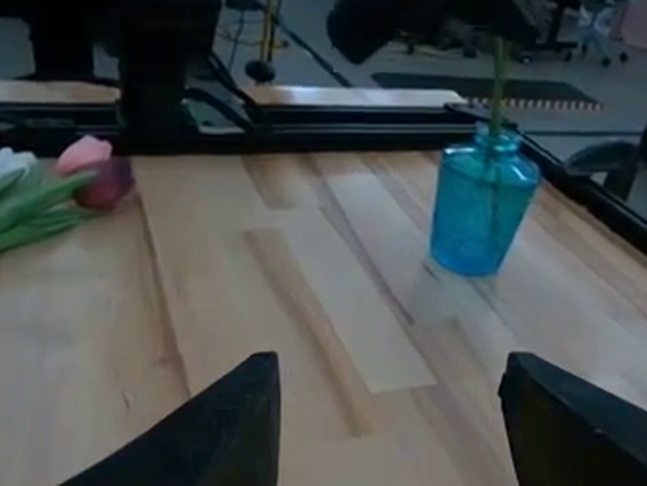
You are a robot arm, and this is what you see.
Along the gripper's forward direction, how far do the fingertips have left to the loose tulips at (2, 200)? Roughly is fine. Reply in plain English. The loose tulips at (2, 200) are 301 millimeters ahead.
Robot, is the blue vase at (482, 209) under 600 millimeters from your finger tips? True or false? True
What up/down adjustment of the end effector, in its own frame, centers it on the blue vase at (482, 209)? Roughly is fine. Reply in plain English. In the tool frame, the vertical correction needed to align with the blue vase at (482, 209) is 56 millimeters down.
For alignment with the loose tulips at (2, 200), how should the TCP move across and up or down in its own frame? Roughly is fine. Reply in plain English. It's 228 millimeters left and 44 millimeters down in the gripper's frame.
